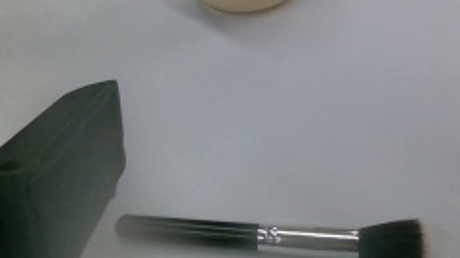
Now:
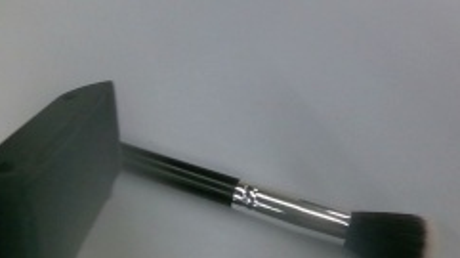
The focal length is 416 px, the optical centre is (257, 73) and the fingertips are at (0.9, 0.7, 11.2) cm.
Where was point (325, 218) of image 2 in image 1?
[340, 238]
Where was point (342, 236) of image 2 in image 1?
[355, 249]
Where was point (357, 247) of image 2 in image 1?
[369, 255]
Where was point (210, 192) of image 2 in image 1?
[235, 236]
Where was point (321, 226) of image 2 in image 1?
[337, 245]
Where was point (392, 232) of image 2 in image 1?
[397, 235]
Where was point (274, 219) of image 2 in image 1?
[293, 249]
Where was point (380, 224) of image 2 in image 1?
[386, 231]
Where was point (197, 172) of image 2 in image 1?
[220, 223]
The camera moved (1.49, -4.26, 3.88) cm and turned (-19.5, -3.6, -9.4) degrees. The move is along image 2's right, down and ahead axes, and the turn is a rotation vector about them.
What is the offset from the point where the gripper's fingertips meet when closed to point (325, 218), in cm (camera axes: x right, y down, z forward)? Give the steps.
In image 1: (340, 238)
Lens distortion: small
Corrected for the turn = (340, 238) rotated by (19.5, 3.6, 9.4) degrees = (345, 103)
Shift in y = 103 - 218 = -115 px
Pixels from centre = 103 - 73 = 30 px
Depth = (focal length * move down - pixels from centre * move ahead) / shift = (416 * (-4.26) - 30 * 3.88) / (-115) = (-1772.16 - 116.4) / (-115) = -1888.56 / (-115) = 16.4 cm
Right of the camera = (x - centre x) * depth / focal length = (325 - 257) * 16.4 / 416 = 2.7 cm
Down from the camera = (y - centre y) * depth / focal length = (218 - 73) * 16.4 / 416 = 5.7 cm
From the fingertips = (right, down, depth) - fingertips = (2.7, 5.7, 16.4) - (0.9, 0.7, 11.2) = (1.8, 5.0, 5.2) cm
Between the fingers? no
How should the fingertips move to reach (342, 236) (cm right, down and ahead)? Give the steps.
In image 1: (355, 249)
Lens distortion: small
Corrected for the turn = (355, 249) rotated by (19.5, 3.6, 9.4) degrees = (357, 114)
Shift in y = 114 - 236 = -122 px
Pixels from centre = 114 - 73 = 41 px
Depth = (focal length * move down - pixels from centre * move ahead) / shift = (416 * (-4.26) - 41 * 3.88) / (-122) = (-1772.16 - 159.08) / (-122) = -1931.24 / (-122) = 15.8 cm
Right of the camera = (x - centre x) * depth / focal length = (342 - 257) * 15.8 / 416 = 3.2 cm
Down from the camera = (y - centre y) * depth / focal length = (236 - 73) * 15.8 / 416 = 6.2 cm
From the fingertips = (right, down, depth) - fingertips = (3.2, 6.2, 15.8) - (0.9, 0.7, 11.2) = (2.3, 5.5, 4.6) cm
Between the fingers? no
